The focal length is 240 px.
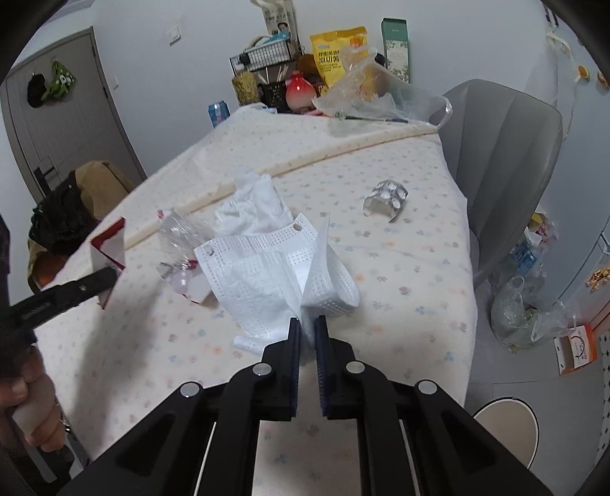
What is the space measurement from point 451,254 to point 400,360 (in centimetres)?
11.2

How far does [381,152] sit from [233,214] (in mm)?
276

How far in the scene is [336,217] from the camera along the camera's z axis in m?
0.250

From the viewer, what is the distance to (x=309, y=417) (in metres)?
0.117

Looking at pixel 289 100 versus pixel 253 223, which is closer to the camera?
pixel 253 223

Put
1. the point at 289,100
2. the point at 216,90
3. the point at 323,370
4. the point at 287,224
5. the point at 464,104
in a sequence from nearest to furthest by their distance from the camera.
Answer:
the point at 323,370 → the point at 287,224 → the point at 464,104 → the point at 289,100 → the point at 216,90

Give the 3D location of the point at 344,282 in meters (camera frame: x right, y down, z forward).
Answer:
(0.026, 0.022, 0.154)

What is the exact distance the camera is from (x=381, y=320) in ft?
0.515

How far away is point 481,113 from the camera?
46.4 centimetres

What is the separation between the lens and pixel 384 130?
0.391 m

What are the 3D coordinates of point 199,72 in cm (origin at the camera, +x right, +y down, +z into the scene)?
(-53.9, -91.7, 87.9)

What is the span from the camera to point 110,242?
152 millimetres

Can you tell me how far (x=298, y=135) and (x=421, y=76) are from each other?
26.07 inches

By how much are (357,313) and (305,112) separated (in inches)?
27.64

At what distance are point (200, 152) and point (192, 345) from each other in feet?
1.675

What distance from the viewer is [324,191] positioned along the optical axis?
29.1 cm

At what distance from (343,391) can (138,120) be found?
1891mm

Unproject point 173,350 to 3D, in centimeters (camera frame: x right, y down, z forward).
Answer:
(-11.3, 8.6, 16.4)

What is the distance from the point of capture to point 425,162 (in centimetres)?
32.0

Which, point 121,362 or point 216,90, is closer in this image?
point 121,362

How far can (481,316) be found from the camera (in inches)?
31.45

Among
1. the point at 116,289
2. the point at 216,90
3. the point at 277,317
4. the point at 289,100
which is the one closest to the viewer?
the point at 277,317

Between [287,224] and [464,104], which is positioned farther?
[464,104]
